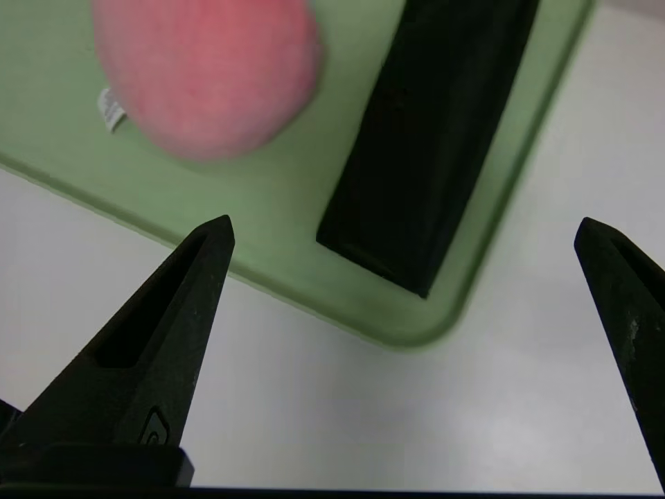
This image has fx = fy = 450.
Prompt: The surface at column 391, row 196 and the surface at column 287, row 328: which is further from the camera?
A: the surface at column 391, row 196
B: the surface at column 287, row 328
Response: B

Prompt: Determine the distance from the surface at column 377, row 338 to the surface at column 18, row 185.
A: 26.3 cm
B: 118.6 cm
C: 55.8 cm
D: 252.0 cm
Response: A

Prompt: How much is the distance from the surface at column 146, row 235 to the surface at column 122, row 50?
A: 11.4 cm
B: 23.2 cm
Response: A

Prompt: Let me know the depth of the surface at column 146, row 235.
A: 43.7 cm
B: 28.8 cm
Response: B

Prompt: The surface at column 122, row 50 — depth?
A: 21.2 cm
B: 32.3 cm
Response: A

Prompt: Can you tell how far the surface at column 7, row 178 is from the camera?
A: 31.9 cm
B: 15.7 cm
C: 22.4 cm
Response: A

Prompt: Compute the norm of the vector from the surface at column 287, row 328 to the surface at column 391, row 196.
A: 10.2 cm
B: 16.2 cm
Response: A

